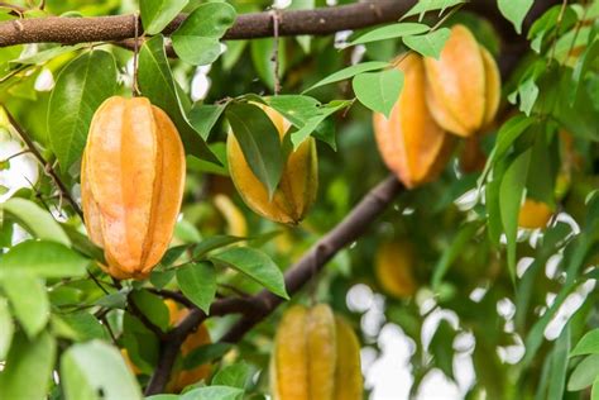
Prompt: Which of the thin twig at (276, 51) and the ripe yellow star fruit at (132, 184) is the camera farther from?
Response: the thin twig

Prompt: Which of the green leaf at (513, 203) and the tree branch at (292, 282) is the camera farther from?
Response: the tree branch

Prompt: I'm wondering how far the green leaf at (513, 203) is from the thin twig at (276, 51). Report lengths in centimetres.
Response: approximately 18.9 cm

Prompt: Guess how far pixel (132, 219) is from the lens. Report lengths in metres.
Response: approximately 1.032 m

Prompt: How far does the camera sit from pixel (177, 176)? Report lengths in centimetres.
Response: approximately 104.9 cm

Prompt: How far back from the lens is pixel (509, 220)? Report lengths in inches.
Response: approximately 47.1 in

